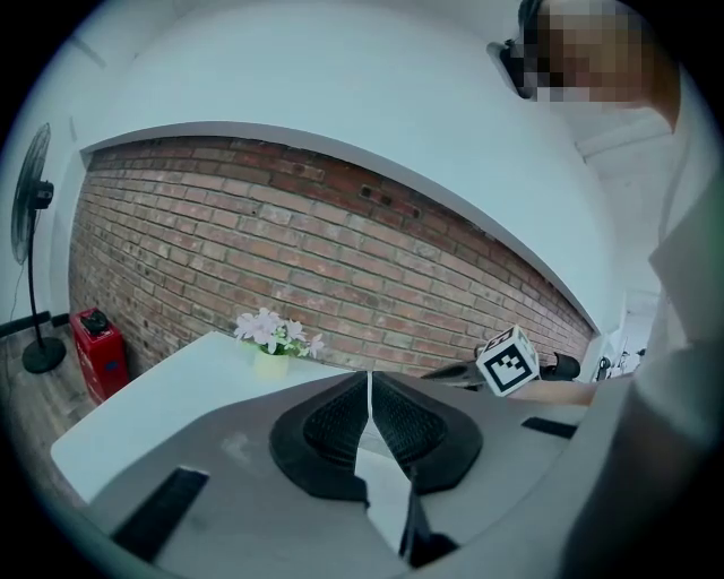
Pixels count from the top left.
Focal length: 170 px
- How far back from the lens is point (276,188)? Measure in m.
- About 0.485 meters
- Which of point (348,432) or point (255,330) is the shorter distance from the camera?
- Point (348,432)
- Quick one: depth of point (333,195)? Measure in m.
- About 0.518 meters
- Which one is more in the foreground, point (285,407) or point (358,215)?
- Point (285,407)
- Range to point (282,353)? Measure in m.
- About 0.414 meters
- What is the true 3D distance from point (358,215) to point (255,330)? Measure in m.
- About 0.457 meters
